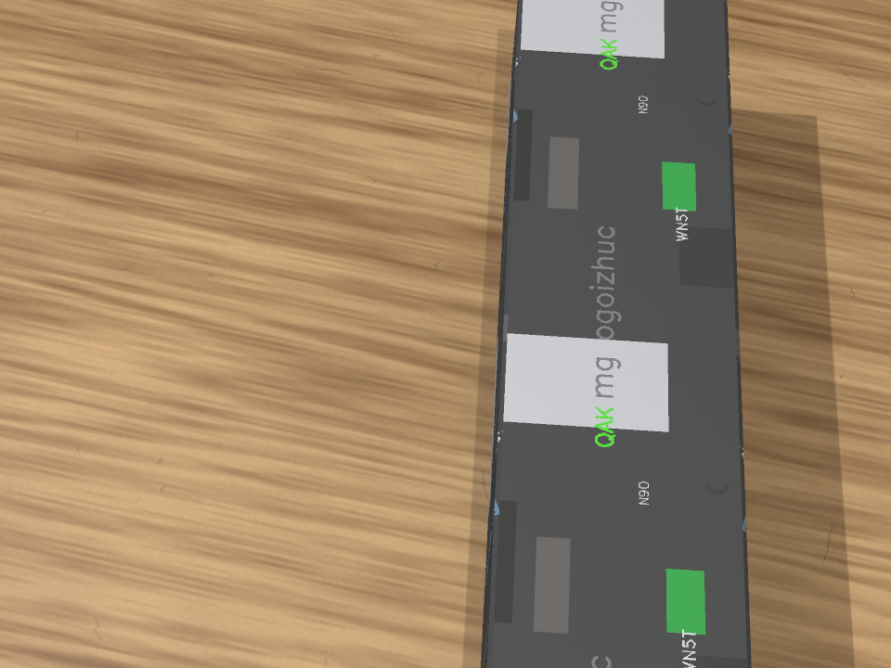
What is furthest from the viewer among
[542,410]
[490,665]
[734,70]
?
[734,70]

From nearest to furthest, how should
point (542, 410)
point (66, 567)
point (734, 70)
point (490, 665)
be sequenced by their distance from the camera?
point (490, 665), point (542, 410), point (66, 567), point (734, 70)

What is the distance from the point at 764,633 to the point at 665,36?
119 mm

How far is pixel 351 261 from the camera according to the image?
0.371 metres

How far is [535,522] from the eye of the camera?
29.7 cm

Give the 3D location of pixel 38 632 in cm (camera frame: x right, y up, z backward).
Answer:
(-7.5, -5.5, -32.5)

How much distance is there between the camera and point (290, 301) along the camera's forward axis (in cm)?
36.5

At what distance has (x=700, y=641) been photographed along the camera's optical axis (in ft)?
0.939

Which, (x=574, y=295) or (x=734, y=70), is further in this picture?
(x=734, y=70)

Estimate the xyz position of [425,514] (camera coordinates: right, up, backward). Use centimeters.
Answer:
(-0.4, -3.5, -34.0)

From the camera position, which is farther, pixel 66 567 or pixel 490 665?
pixel 66 567

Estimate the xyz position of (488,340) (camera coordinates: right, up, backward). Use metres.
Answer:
(0.009, -0.001, -0.362)

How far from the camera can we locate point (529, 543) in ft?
0.967

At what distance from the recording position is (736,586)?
0.956 feet

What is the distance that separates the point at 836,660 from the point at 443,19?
0.564 ft

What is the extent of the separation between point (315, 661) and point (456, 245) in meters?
0.097

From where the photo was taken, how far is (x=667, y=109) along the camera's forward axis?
34.5cm

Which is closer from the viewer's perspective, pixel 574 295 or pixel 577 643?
pixel 577 643

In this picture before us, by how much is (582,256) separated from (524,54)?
50mm

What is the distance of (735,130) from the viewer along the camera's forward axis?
39.3 centimetres

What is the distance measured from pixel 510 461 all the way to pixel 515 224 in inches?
1.97

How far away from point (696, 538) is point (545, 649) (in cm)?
3.3

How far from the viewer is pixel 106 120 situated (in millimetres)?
390
